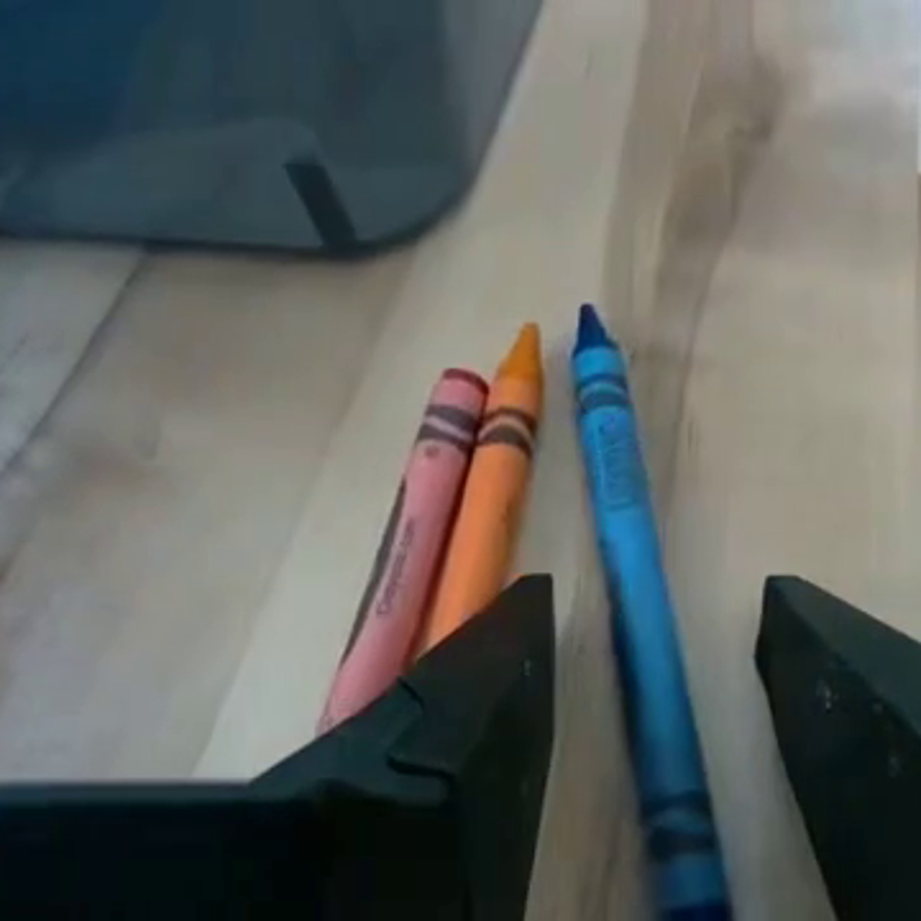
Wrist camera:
**Closer to the TCP: the grey bin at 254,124 or the blue crayon at 674,802? Reply in plain English.**
The nearer one: the blue crayon.

**Determine if the orange crayon at 497,474 is positioned left of the end effector. Answer yes or no.**
yes

**Tell me how far the end effector's fingertips are from the red crayon at 436,472. Reply in plain English.**
Around 38mm to the red crayon at 436,472.

**For the gripper to line up with the orange crayon at 497,474, what vertical move in the gripper's own frame is needed? Reply in plain English.**
About 15mm up.

